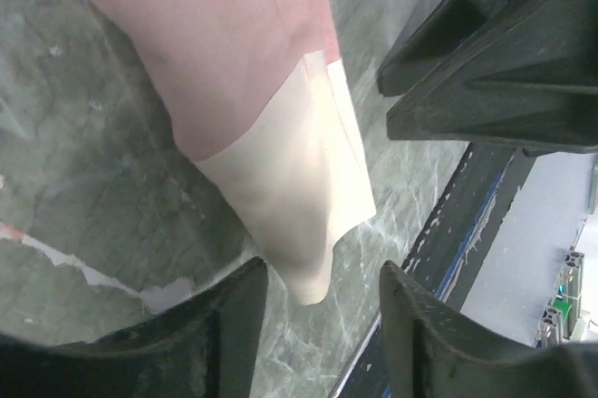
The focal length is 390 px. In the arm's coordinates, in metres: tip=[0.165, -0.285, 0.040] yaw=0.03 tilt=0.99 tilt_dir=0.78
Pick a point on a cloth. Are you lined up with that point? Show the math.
Cloth: at (241, 58)
Going straight down, the gripper lands at: (301, 257)
Error right in the picture ~ -0.028 m
Error up in the picture ~ 0.072 m
Picture right, in the arm's axes = (cos(yaw), sin(yaw)) = (cos(0.03), sin(0.03)) = (1.000, 0.030)
Picture up, in the arm's axes = (-sin(yaw), cos(yaw)) = (-0.030, 1.000)
Move = error right * picture right + error up * picture up = -0.028 * (1.000, 0.030) + 0.072 * (-0.030, 1.000) = (-0.030, 0.071) m
Target = tip + move = (0.165, -0.285) + (-0.030, 0.071) = (0.135, -0.214) m
Distance to move = sqrt((-0.030)**2 + 0.071**2) = 0.077 m
Lined up (within 0.02 m)? 0.077 >= 0.02, so no
